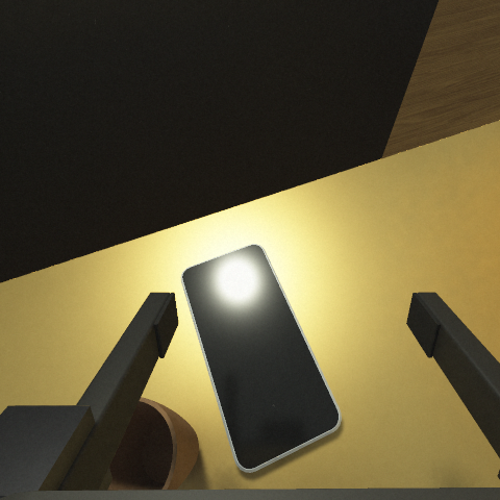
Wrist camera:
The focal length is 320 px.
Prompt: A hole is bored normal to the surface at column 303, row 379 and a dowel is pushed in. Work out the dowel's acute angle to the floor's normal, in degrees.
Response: 0 degrees.

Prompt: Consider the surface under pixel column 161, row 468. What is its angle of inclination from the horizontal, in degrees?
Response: 0 degrees.

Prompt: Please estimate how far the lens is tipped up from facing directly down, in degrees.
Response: 30 degrees.

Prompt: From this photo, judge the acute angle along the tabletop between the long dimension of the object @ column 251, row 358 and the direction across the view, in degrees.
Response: 69 degrees.

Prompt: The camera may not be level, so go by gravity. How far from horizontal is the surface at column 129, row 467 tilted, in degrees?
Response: 82 degrees.

